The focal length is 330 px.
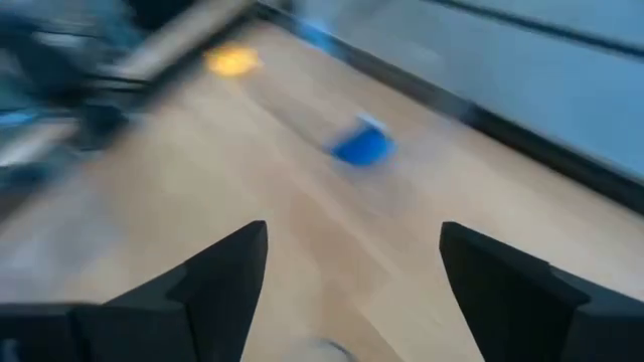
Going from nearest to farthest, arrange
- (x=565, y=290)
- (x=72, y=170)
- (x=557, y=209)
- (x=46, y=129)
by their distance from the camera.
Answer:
(x=565, y=290)
(x=557, y=209)
(x=72, y=170)
(x=46, y=129)

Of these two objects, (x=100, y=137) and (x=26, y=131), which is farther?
(x=26, y=131)

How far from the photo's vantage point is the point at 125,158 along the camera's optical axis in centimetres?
53.3

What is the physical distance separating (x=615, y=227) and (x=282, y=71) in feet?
1.54

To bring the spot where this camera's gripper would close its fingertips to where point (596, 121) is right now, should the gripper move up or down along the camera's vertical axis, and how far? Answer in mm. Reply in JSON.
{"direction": "up", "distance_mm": 80}

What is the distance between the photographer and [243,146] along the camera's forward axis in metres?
0.47

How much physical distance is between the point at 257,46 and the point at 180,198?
317mm

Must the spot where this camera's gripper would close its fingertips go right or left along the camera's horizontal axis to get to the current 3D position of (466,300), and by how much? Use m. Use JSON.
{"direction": "right", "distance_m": 0.030}

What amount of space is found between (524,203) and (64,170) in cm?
69.2

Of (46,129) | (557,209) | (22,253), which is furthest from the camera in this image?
(46,129)

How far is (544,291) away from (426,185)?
0.31 meters

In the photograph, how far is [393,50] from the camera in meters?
0.49

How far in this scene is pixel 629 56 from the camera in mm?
389

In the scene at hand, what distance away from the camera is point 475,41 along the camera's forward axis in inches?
18.05

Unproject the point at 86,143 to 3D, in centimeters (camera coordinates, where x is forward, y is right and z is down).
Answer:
(57.1, -41.7, -6.2)

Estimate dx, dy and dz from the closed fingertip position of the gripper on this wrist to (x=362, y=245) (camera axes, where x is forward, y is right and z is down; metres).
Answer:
(0.237, 0.034, 0.054)

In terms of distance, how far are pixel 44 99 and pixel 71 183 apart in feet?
0.46

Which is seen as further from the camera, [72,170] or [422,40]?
[72,170]

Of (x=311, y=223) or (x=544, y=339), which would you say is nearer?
(x=544, y=339)

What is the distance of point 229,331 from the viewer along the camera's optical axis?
0.256ft

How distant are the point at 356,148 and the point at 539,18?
0.34m

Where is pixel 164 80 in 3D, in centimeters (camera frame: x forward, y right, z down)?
(61.3, -29.7, -18.4)

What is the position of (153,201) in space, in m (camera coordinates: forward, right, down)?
(0.464, -0.240, 0.034)

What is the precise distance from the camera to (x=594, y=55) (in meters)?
0.40

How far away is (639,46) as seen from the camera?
1.290 feet

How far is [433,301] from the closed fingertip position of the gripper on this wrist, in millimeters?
232

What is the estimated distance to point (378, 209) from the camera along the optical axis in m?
0.36
